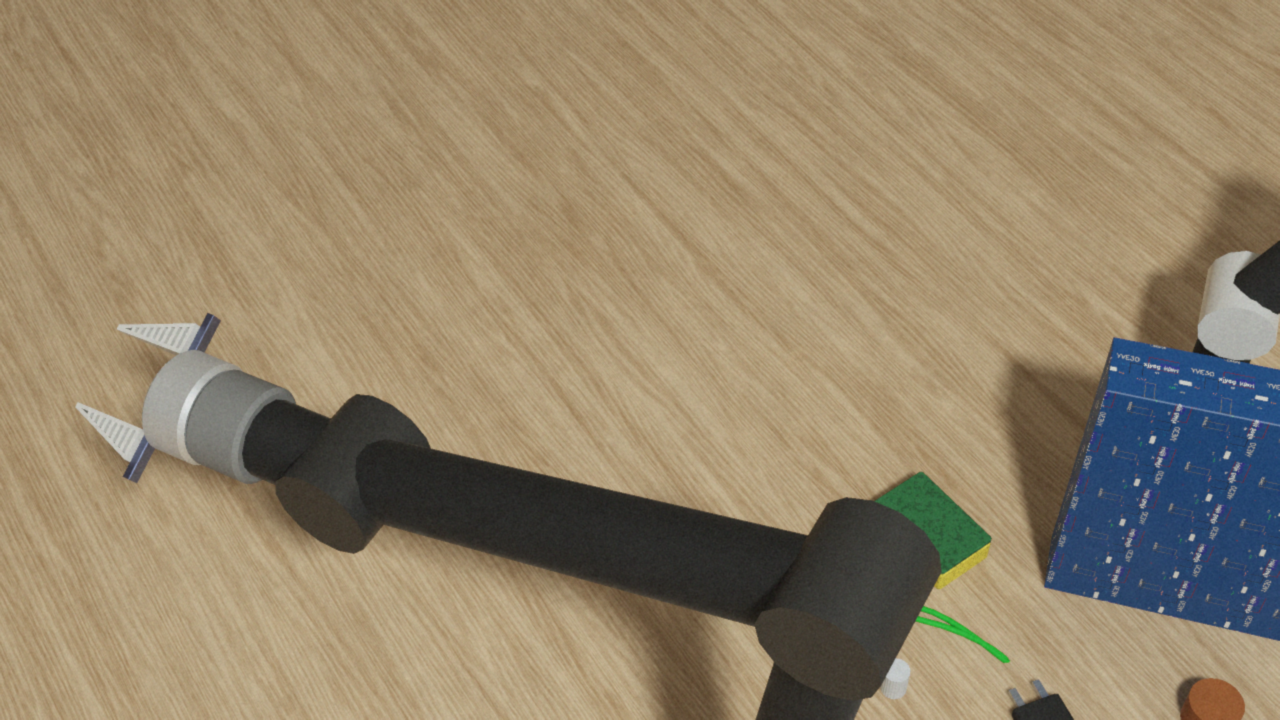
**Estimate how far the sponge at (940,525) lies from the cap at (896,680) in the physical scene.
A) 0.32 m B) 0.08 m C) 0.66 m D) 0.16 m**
D)

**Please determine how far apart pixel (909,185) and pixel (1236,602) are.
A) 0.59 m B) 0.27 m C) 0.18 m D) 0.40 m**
A)

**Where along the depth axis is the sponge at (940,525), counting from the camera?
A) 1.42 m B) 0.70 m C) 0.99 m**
A)

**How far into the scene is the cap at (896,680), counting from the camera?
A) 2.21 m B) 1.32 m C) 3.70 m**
B)

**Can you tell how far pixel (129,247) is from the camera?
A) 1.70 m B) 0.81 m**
A)

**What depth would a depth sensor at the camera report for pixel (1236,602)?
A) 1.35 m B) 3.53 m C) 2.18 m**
A)

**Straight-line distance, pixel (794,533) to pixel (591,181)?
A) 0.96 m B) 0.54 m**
A)

